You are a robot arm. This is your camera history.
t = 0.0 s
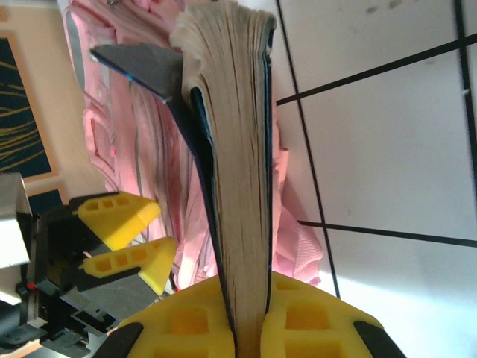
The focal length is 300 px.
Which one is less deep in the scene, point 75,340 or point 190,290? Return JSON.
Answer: {"result": "point 190,290"}
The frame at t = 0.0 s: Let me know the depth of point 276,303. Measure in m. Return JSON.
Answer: {"result_m": 0.070}
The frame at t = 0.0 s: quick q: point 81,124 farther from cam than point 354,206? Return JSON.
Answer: {"result": true}
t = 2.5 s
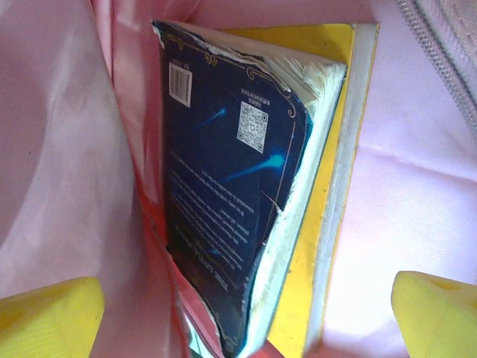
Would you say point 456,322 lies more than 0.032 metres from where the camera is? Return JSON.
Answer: {"result": true}
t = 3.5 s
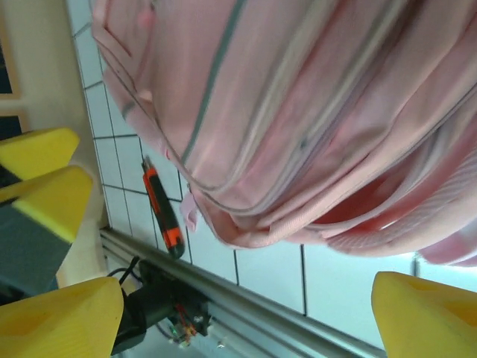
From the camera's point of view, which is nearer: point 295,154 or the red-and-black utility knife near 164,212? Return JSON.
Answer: {"result": "point 295,154"}
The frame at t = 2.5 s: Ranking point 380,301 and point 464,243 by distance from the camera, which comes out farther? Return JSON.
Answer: {"result": "point 380,301"}
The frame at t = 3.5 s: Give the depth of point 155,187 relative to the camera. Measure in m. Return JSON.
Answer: {"result_m": 0.454}
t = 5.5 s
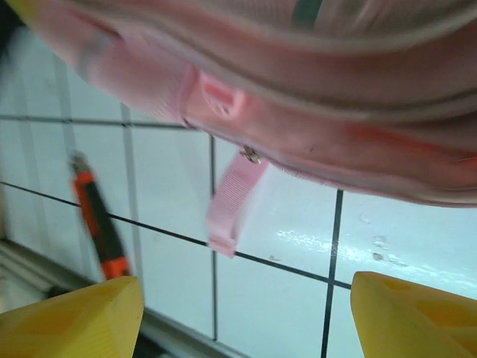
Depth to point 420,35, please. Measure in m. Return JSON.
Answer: {"result_m": 0.137}
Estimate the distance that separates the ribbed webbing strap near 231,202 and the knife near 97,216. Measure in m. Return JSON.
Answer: {"result_m": 0.170}
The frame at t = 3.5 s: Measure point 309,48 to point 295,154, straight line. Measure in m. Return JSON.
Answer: {"result_m": 0.056}
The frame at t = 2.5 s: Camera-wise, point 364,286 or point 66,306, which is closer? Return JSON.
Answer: {"result": "point 66,306"}
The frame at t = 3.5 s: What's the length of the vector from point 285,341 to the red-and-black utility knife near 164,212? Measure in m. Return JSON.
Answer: {"result_m": 0.239}
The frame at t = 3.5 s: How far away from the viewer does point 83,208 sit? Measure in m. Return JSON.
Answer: {"result_m": 0.162}
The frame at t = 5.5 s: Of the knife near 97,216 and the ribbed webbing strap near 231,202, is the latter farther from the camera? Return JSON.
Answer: {"result": false}
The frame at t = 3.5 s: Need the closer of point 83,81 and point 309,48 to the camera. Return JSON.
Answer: {"result": "point 309,48"}
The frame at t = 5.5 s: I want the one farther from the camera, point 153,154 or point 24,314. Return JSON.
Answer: {"result": "point 153,154"}
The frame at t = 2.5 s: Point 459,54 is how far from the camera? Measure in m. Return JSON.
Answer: {"result_m": 0.128}
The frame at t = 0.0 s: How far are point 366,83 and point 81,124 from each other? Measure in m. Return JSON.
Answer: {"result_m": 0.726}
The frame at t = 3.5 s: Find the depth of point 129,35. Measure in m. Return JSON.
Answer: {"result_m": 0.334}
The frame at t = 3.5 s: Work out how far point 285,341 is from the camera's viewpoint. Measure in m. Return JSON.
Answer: {"result_m": 0.335}
